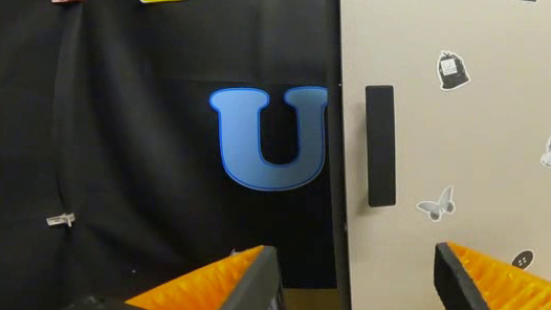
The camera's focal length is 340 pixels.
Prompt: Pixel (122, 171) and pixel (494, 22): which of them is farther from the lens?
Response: The farther one is pixel (122, 171).

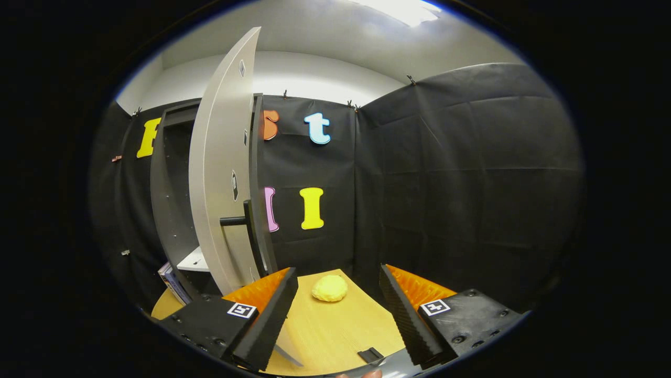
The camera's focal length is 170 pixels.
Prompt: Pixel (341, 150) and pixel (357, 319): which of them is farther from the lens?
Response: The farther one is pixel (341, 150).

